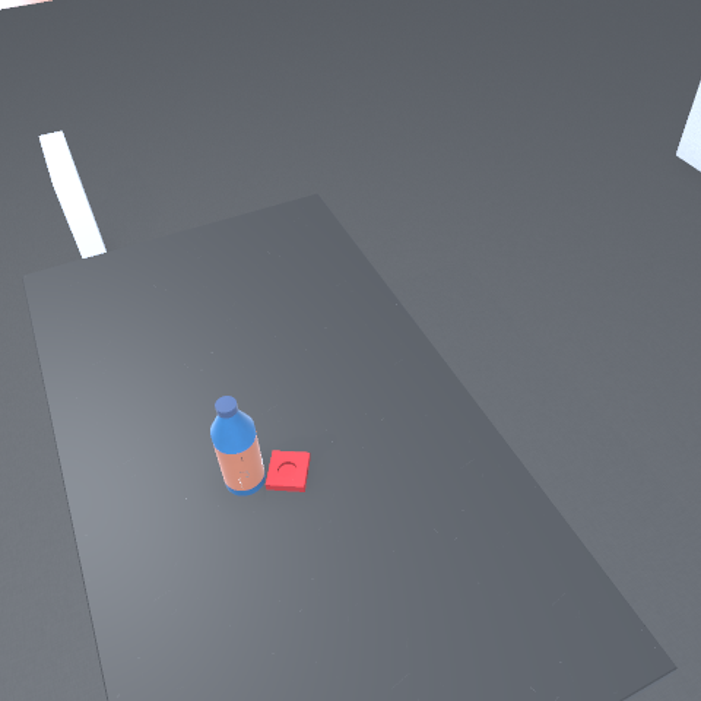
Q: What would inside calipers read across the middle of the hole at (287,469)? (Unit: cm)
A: 3.0 cm
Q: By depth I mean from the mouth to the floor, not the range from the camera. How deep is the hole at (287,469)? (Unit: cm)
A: 0.7 cm
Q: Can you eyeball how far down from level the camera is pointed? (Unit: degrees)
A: 46 degrees
